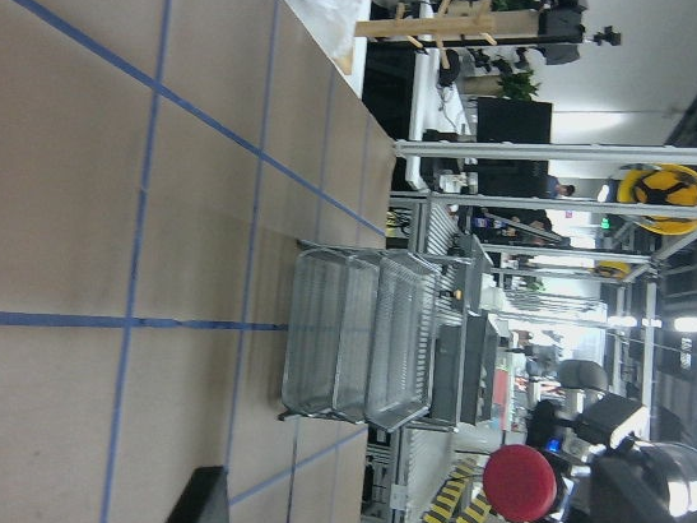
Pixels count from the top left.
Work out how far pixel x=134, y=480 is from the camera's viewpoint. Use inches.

Close to 24.3 in.

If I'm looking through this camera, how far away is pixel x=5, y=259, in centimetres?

It's roughly 44.8 cm from the lens.

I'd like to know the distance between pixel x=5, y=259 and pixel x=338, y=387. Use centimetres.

It's about 57.3 cm.

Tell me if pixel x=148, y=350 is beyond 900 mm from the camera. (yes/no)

no

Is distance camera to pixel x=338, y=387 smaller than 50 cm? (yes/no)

no

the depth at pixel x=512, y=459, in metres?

That's 0.444 m.

